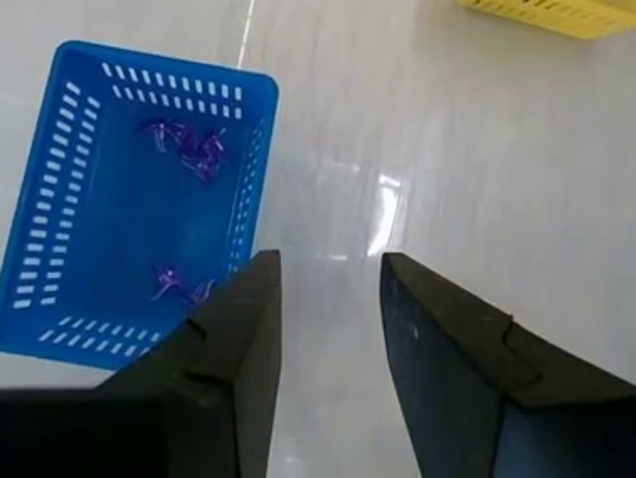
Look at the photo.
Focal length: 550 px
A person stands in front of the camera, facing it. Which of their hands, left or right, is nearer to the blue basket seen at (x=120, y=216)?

right

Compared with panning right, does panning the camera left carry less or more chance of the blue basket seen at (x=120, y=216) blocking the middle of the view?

more

